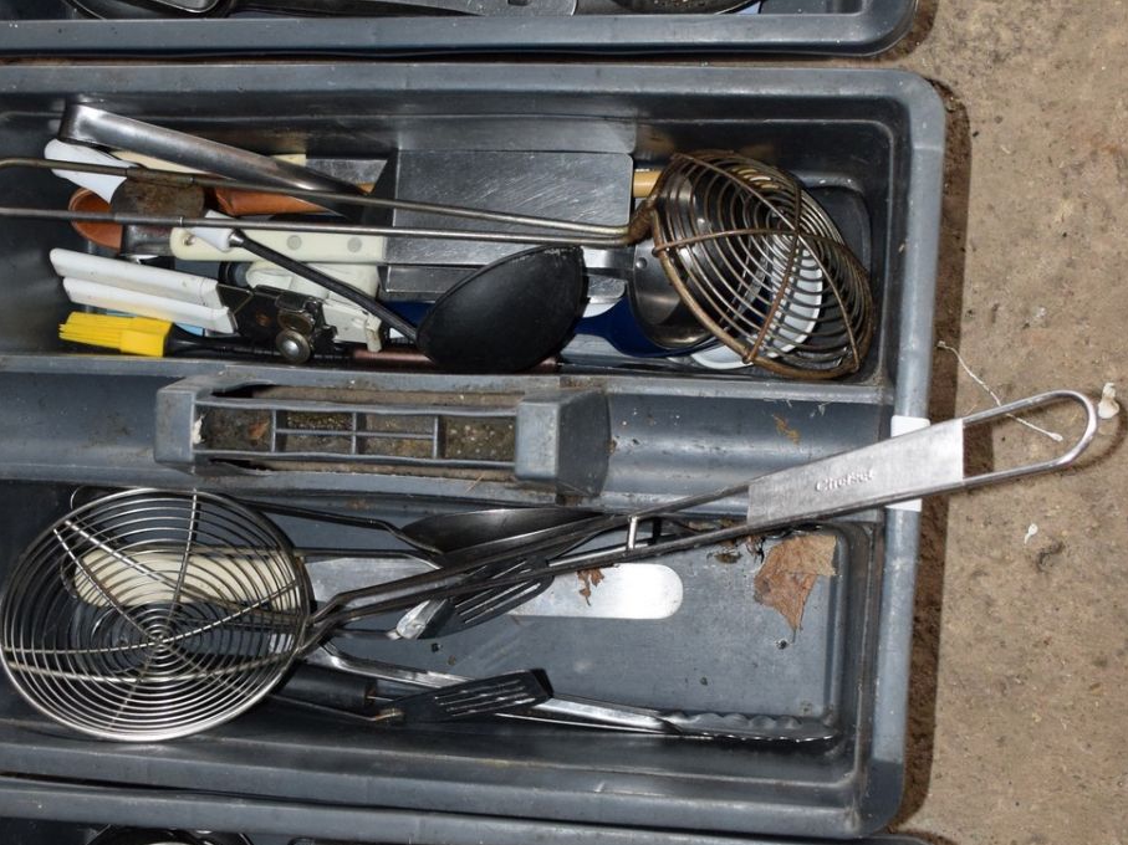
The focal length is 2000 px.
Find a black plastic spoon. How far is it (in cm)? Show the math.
Position in the image: (474, 310)
Edge pixels: (230, 242), (578, 315)
Apparent size = √((578 - 230)² + (315 - 242)²) = 356 px
Actual size ≈ 15.2 cm
Depth = focal length · actual size / apparent size = 2000 · 15.2 / 356 = 85.4 cm
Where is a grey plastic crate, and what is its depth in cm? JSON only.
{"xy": [672, 434], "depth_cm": 85.3}
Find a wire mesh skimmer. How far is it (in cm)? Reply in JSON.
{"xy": [254, 600], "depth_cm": 89.9}
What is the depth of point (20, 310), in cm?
92.1
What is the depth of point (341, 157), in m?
0.924
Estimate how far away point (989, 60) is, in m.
1.020
